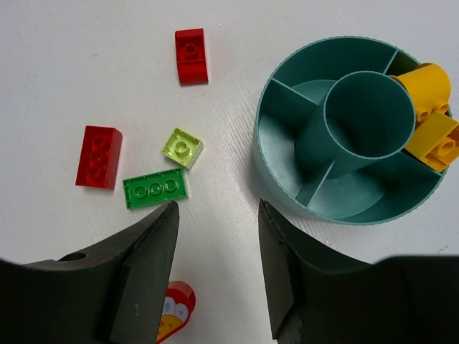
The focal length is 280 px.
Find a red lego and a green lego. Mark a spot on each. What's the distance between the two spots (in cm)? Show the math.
Red lego: pixel (97, 166), depth ≈ 28.6 cm
Green lego: pixel (161, 186), depth ≈ 29.6 cm
Difference in the image plane ≈ 6.7 cm
Depth difference = 29.6 - 28.6 = 1.0 cm
Distance = sqrt(difference in the image plane^2 + depth difference^2) = sqrt(6.7^2 + 1.0^2) = 6.8 cm
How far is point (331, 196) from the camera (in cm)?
27.2
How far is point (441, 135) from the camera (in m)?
0.184
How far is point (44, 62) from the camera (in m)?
0.328
